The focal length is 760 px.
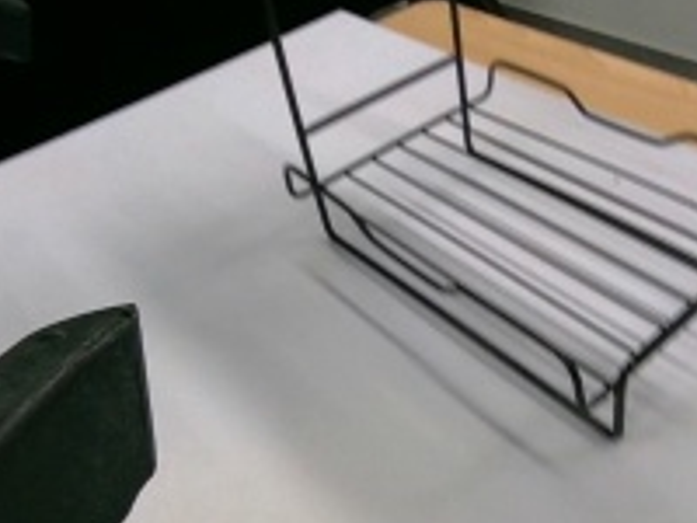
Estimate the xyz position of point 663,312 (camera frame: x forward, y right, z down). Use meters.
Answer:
(0.327, 0.142, 0.023)

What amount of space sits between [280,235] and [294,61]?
0.22 m

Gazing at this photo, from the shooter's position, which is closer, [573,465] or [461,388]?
[573,465]

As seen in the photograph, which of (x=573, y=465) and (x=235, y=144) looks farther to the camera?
(x=235, y=144)

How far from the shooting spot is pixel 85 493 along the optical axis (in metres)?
0.08

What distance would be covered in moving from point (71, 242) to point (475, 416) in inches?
10.84

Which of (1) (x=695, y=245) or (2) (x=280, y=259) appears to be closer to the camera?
(1) (x=695, y=245)

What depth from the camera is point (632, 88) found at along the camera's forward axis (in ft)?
1.69

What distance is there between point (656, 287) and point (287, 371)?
0.17 metres

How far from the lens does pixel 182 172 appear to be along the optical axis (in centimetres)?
50.2

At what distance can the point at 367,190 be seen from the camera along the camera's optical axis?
448mm

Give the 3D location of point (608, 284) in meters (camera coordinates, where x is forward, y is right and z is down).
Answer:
(0.347, 0.123, 0.011)

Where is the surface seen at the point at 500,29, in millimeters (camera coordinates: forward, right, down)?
(622, 127, -192)

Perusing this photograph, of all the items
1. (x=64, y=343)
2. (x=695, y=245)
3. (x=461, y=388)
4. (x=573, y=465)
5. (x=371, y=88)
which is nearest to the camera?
(x=64, y=343)

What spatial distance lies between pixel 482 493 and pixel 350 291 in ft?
0.44

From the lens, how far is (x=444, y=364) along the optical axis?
331 mm

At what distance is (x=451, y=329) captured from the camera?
347 mm

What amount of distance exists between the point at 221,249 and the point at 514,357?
0.18 m

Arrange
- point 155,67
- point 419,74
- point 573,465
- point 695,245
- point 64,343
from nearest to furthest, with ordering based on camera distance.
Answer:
point 64,343 < point 573,465 < point 695,245 < point 419,74 < point 155,67

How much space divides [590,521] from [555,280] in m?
0.13

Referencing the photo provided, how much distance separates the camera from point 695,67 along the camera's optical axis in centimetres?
154.0

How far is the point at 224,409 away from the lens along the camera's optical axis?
13.32 inches

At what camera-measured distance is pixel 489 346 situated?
0.33 meters
